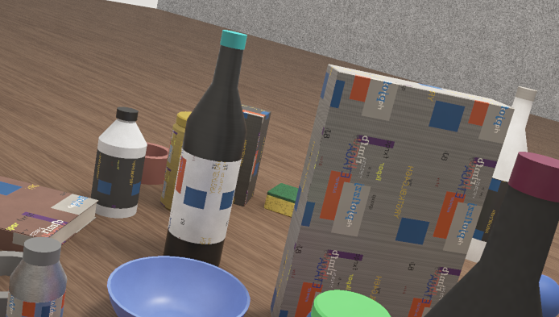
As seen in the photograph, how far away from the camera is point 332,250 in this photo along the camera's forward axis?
0.62m

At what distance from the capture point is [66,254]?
0.72m

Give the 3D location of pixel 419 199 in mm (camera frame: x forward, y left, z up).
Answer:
(616, -148, -43)

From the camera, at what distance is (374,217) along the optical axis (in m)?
0.62

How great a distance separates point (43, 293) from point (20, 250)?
0.22 metres

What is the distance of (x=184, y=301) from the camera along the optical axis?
655 mm

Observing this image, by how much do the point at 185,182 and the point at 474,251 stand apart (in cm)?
54.0

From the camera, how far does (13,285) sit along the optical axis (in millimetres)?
498

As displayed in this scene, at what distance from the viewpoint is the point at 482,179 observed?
618 millimetres

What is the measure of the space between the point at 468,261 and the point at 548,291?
208mm

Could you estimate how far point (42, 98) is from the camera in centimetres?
143.5

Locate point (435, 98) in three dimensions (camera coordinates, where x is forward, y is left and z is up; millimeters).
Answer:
(587, -157, 60)

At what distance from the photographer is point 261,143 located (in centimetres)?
102.3

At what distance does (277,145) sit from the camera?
149.7 centimetres

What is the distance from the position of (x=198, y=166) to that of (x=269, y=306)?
0.19 m

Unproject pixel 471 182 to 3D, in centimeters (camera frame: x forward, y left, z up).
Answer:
(61.7, -20.4, -2.6)
